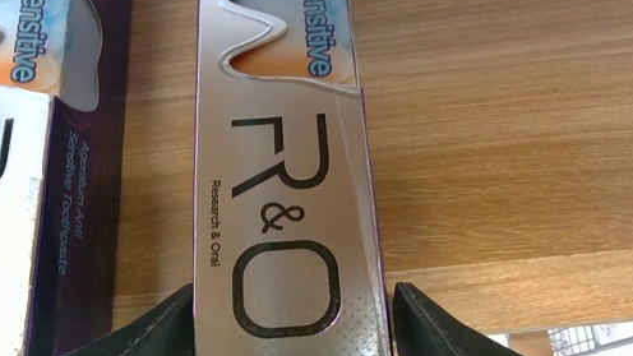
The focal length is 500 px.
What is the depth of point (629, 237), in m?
0.161
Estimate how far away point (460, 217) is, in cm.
16.6
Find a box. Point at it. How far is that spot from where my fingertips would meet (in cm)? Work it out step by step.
Where the fingertips would meet: pixel (298, 295), depth ≈ 14.9 cm
Box: pixel (291, 315), depth ≈ 11.9 cm
Forward = object depth - fingertip depth = 11.9 - 14.9 = -3.0 cm
Right of the fingertips ≈ 0.0 cm
Down from the fingertips ≈ 0.1 cm
Distance = √(forward² + right² + down²) = √((-3.0)² + 0.0² + 0.1²) = 3.0 cm
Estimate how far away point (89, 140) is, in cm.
15.8
